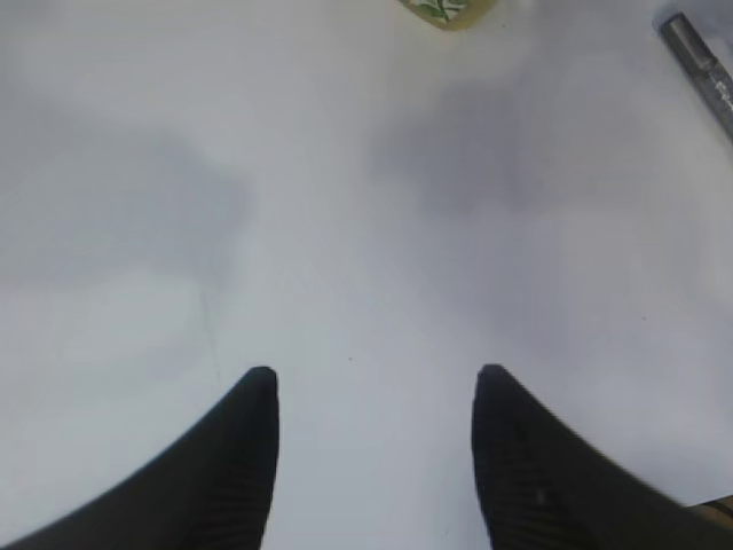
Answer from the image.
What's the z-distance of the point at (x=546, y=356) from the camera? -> 27.5cm
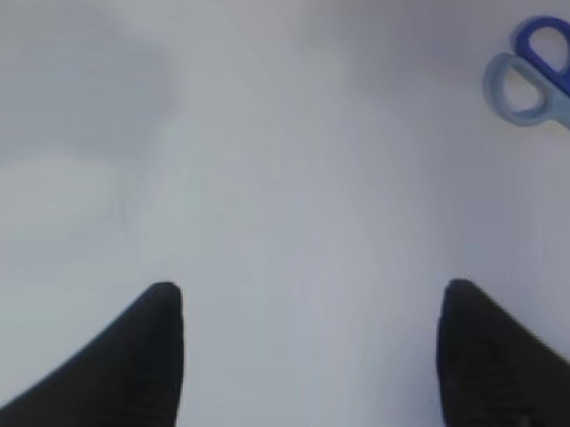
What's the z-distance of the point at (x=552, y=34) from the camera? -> 27.8cm
